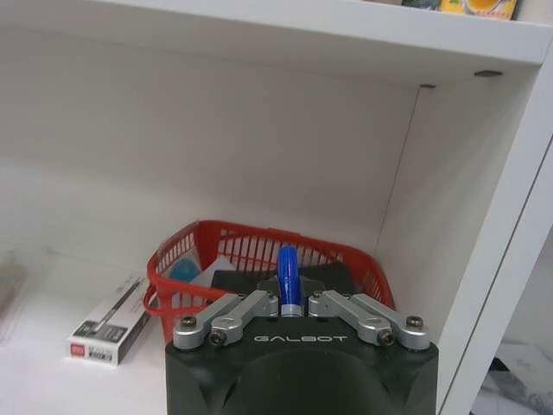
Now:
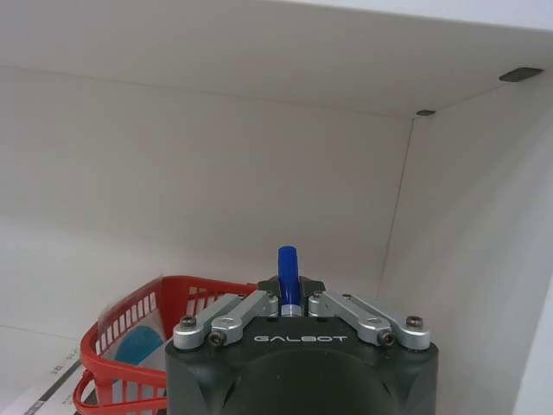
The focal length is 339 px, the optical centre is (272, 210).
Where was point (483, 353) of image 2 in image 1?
[438, 279]
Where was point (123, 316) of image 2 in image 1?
[171, 249]
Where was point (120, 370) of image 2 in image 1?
[177, 285]
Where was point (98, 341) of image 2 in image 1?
[157, 266]
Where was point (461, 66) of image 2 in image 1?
[442, 65]
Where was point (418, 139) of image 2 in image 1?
[421, 109]
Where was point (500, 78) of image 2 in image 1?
[475, 74]
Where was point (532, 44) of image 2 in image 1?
[485, 60]
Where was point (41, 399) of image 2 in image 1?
[114, 308]
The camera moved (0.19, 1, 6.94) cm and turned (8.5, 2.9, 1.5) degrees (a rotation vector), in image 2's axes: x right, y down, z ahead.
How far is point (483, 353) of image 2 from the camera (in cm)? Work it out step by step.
Match in image 1: (438, 279)
Lens distortion: small
With the camera's turn undone = (438, 279) rotated by (-8.5, -2.9, -1.5) degrees = (426, 327)
Disparity in x = 426 - 483 = -57 px
Pixels from centre = 426 - 272 = 154 px
Depth = (focal length · move right - pixels from centre · move ahead) / disparity = (339 · 0.19 - 154 · 6.94) / (-57) = (64.41 - 1068.76) / (-57) = -1004.35 / (-57) = 17.6 cm
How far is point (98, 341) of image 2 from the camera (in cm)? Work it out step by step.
Match in image 1: (157, 266)
Lens distortion: small
With the camera's turn undone = (157, 266) rotated by (-8.5, -2.9, -1.5) degrees = (135, 324)
Disparity in x = 135 - 98 = 37 px
Pixels from centre = 135 - 272 = -137 px
Depth = (focal length · move right - pixels from centre · move ahead) / disparity = (339 · 0.19 - (-137) · 6.94) / 37 = (64.41 - (-950.78)) / 37 = 1015.19 / 37 = 27.4 cm
